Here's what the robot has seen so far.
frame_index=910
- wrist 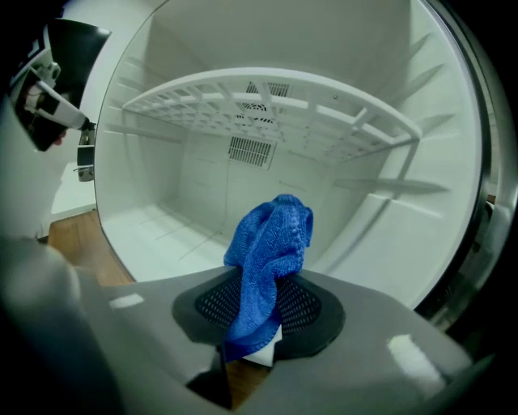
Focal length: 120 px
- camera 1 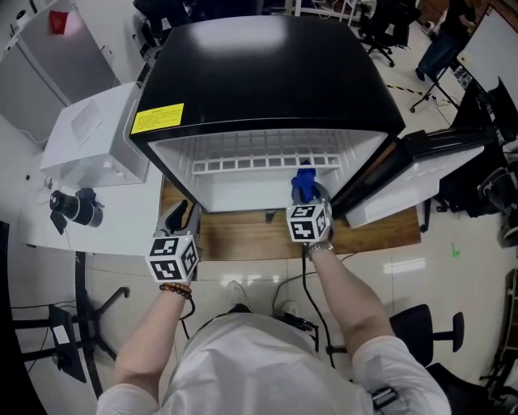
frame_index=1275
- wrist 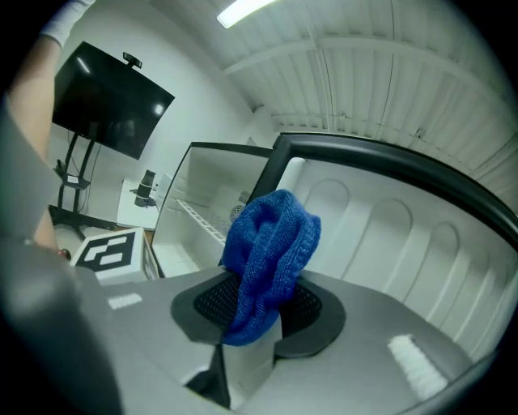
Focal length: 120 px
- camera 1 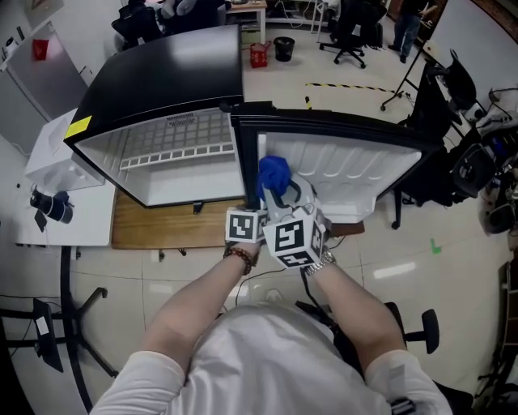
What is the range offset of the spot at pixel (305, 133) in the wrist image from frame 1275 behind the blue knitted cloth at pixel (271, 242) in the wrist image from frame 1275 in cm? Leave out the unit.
4.0
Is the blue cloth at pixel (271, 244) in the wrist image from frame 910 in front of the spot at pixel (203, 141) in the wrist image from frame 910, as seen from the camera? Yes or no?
yes
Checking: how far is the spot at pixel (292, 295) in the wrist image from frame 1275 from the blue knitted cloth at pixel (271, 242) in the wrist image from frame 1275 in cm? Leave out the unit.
4.1
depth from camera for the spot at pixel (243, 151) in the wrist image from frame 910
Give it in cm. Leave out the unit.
24.4
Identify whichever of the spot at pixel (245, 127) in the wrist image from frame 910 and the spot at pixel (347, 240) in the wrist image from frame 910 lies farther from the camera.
spot at pixel (245, 127) in the wrist image from frame 910
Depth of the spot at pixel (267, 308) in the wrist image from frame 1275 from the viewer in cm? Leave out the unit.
7.4
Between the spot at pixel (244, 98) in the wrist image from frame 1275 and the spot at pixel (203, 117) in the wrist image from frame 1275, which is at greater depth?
spot at pixel (244, 98) in the wrist image from frame 1275
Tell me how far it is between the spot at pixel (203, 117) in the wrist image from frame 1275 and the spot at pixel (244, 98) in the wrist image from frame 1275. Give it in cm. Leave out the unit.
90.0
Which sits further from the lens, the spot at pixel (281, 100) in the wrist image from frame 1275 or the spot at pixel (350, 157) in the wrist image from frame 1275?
spot at pixel (281, 100) in the wrist image from frame 1275
